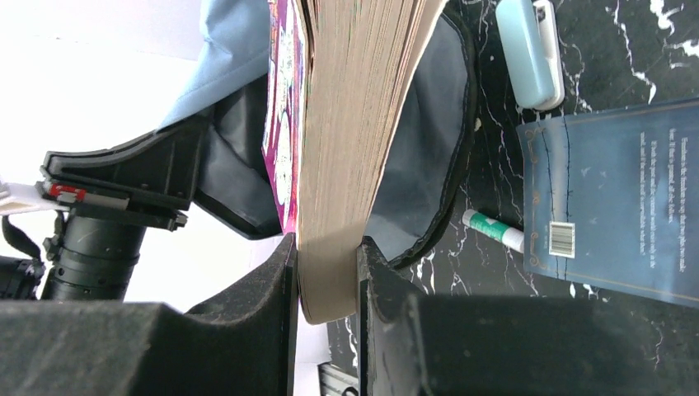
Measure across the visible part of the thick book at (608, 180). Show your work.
Physical span ≈ 14.1 cm
Edges: (608, 111), (608, 288)
Span in pixels = 288 − 111 = 177 px
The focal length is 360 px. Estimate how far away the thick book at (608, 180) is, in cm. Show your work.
Depth = focal length × physical span / span in pixels = 360 × 14.1 / 177 = 28.7 cm
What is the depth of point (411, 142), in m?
0.337
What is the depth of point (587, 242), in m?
0.299
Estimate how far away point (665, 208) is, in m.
0.252
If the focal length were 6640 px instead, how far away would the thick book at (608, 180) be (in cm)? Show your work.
Depth = focal length × physical span / span in pixels = 6640 × 14.1 / 177 = 528.9 cm
